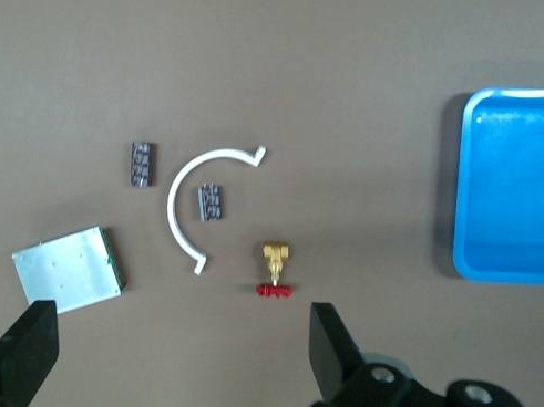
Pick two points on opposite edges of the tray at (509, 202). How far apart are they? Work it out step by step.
Actual size ~ 26.0 cm
Opposite edges: (507, 89), (507, 281)
Size in the image = 281 - 89 = 192 px
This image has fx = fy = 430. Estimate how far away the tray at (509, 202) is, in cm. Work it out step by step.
Depth = focal length * actual size / size in the image = 430 * 26.0 / 192 = 58.2 cm
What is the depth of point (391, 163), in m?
0.61
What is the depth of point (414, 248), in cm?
61.2
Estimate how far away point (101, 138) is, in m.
0.62
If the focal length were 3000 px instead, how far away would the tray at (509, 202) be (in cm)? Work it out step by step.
Depth = focal length * actual size / size in the image = 3000 * 26.0 / 192 = 406.2 cm
